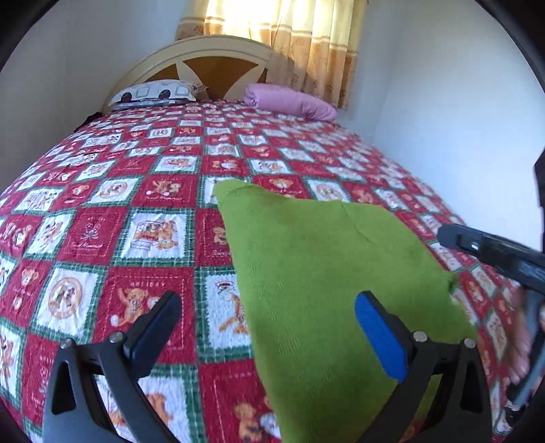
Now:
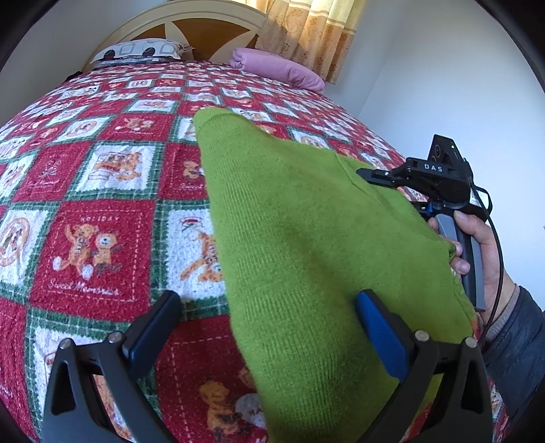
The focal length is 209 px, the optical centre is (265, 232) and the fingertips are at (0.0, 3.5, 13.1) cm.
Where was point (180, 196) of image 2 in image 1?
[214, 263]
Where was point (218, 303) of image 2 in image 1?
[249, 349]
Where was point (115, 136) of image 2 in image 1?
[148, 203]
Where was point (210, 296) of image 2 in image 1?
[243, 344]
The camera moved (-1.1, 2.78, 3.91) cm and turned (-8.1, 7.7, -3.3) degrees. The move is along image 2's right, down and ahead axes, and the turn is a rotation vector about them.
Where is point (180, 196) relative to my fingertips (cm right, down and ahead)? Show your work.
Match in image 1: (214, 263)
Lens distortion: too large to triangulate
Depth by eye ≈ 15.8 cm
Right of the camera ≈ -6.9 cm
Down from the camera ≈ -2.9 cm
Offset = (right, down, depth) − fingertips = (-6.9, -2.9, 15.8) − (0.0, 3.5, 13.1) = (-6.9, -6.4, 2.7) cm
Between the fingers? no
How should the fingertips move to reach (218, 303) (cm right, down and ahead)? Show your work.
Match in image 1: (249, 349)
Lens distortion: too large to triangulate
Depth by eye ≈ 11.3 cm
Right of the camera ≈ -2.7 cm
Down from the camera ≈ 4.1 cm
Offset = (right, down, depth) − fingertips = (-2.7, 4.1, 11.3) − (0.0, 3.5, 13.1) = (-2.7, 0.6, -1.8) cm
Between the fingers? maybe
